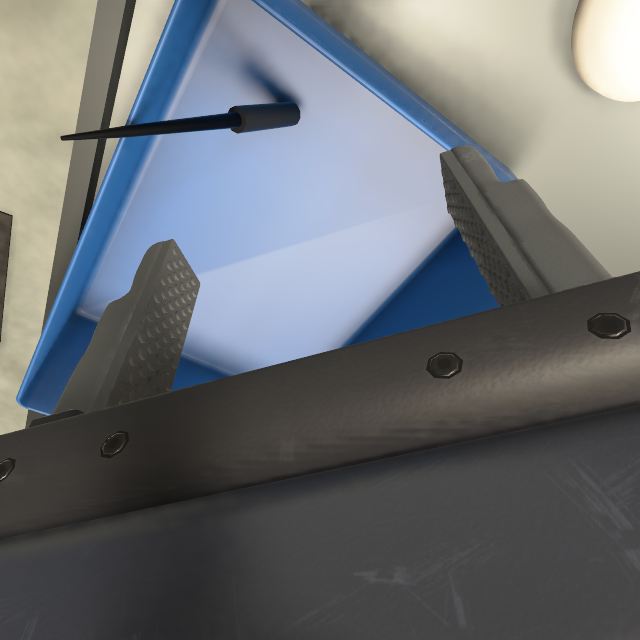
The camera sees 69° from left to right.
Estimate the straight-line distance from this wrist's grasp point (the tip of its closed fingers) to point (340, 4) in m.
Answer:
0.231

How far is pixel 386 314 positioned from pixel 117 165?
0.908 ft

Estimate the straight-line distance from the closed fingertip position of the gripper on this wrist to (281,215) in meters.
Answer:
0.251

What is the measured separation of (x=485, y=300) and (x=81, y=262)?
0.285 m

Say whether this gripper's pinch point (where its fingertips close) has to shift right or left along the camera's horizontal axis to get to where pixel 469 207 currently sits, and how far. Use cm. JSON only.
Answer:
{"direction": "right", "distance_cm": 4.0}

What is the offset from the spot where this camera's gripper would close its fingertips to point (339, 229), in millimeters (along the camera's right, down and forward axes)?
(21, -48, 253)

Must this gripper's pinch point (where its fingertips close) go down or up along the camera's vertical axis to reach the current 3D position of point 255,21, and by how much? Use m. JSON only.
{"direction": "up", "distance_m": 0.165}

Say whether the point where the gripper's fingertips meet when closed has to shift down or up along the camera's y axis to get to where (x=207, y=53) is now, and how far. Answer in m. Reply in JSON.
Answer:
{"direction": "up", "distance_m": 0.150}

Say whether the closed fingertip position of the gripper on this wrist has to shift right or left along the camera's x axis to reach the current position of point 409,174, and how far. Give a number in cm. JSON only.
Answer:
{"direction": "right", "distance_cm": 7.6}

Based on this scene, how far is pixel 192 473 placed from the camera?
0.062 meters

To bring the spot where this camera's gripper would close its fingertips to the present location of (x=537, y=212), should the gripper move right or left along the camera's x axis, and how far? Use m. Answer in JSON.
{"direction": "right", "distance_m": 0.051}

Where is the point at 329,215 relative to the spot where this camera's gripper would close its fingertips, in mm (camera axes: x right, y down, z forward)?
(12, -58, 244)

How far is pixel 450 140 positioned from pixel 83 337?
0.368 metres

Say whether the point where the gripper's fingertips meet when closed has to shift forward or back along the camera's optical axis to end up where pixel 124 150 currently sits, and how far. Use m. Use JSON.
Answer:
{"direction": "forward", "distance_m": 0.098}

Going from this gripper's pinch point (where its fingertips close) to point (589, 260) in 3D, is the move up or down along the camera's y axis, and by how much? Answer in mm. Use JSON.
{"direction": "down", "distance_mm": 21}

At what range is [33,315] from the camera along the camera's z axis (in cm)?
155.8

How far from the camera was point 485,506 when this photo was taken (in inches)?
1.82

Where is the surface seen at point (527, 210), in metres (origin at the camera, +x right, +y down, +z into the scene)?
(0.046, -0.024, 0.103)

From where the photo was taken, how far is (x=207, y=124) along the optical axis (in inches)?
10.46

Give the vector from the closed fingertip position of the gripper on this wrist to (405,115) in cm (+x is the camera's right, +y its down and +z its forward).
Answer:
(4.7, -7.2, 8.1)
